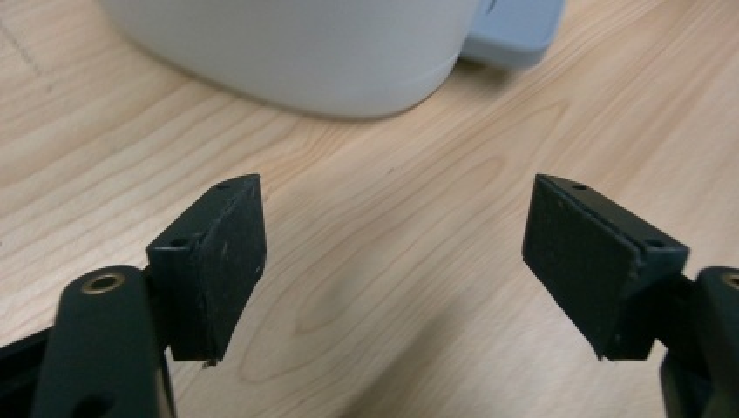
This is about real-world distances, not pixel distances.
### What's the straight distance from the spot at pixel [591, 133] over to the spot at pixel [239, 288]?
about 0.161 metres

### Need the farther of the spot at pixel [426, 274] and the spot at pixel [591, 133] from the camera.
the spot at pixel [591, 133]

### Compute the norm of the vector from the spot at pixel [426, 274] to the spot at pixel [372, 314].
about 0.024 metres

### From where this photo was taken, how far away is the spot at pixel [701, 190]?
about 0.157 metres

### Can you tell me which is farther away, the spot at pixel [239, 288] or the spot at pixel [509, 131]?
the spot at pixel [509, 131]

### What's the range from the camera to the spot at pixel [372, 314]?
about 0.126 metres

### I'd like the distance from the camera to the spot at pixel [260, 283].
about 0.128 metres

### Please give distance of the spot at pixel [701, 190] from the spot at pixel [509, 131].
about 0.082 metres

